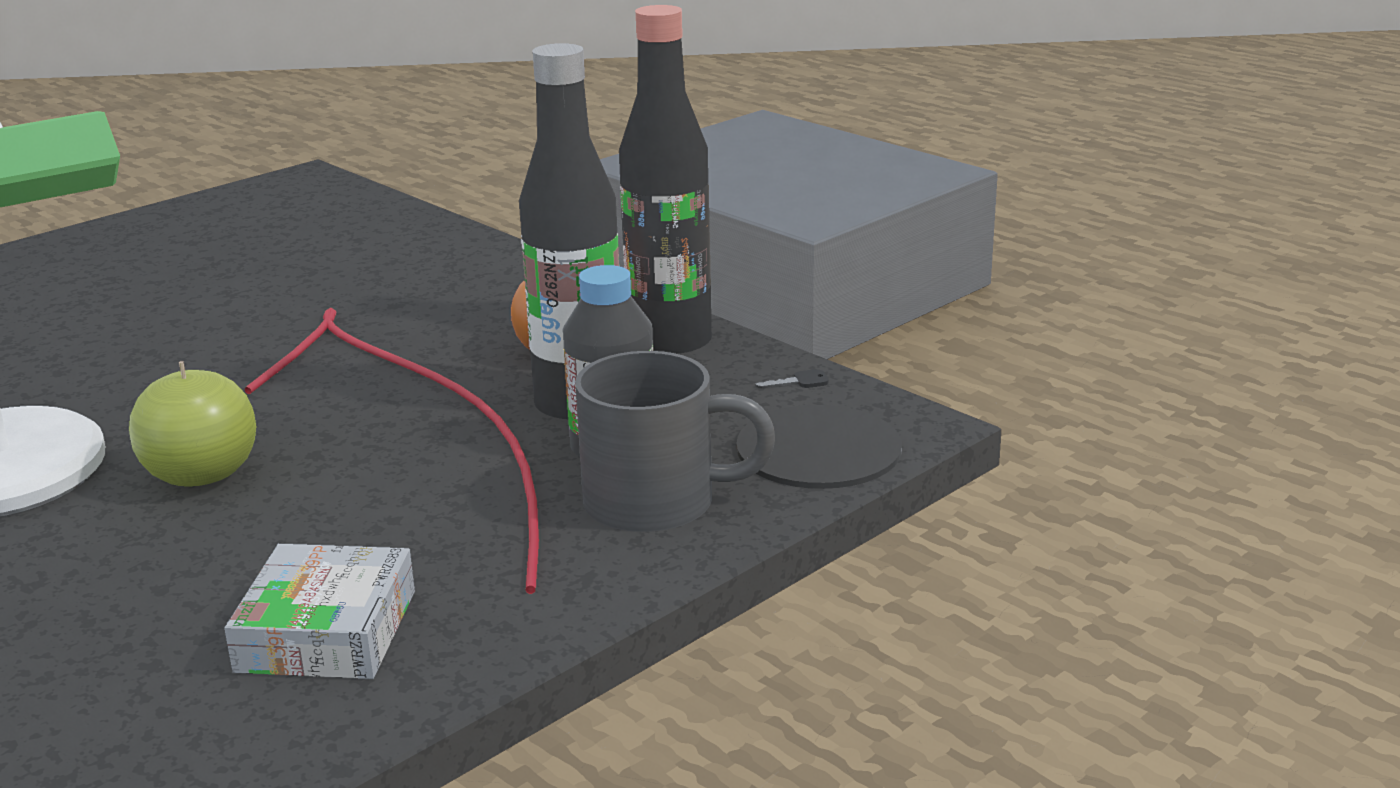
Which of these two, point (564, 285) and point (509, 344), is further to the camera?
point (509, 344)

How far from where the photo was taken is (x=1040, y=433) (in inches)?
91.49

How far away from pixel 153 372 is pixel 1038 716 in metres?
1.048

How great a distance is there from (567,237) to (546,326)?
0.063 meters

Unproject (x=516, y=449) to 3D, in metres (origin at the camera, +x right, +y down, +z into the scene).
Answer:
(-0.112, 0.034, 0.976)

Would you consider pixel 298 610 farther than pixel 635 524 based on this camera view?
No

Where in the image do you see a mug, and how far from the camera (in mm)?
[655,444], 873 mm

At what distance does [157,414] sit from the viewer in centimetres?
91.8

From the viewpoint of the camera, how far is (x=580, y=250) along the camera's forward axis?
0.972 m

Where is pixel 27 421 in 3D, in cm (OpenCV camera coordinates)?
(-42.0, 1.7, 99.7)

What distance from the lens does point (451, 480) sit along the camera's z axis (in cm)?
95.4

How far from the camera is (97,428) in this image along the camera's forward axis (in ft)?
3.259

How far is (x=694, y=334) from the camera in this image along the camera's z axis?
3.632 ft

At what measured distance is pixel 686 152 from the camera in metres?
1.049

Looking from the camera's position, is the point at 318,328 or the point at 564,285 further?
the point at 318,328

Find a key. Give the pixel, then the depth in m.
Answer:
(800, 379), 1.060 m

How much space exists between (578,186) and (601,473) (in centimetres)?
18.4

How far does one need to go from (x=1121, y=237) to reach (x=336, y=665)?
8.144 feet

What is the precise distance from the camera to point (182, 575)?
867 millimetres
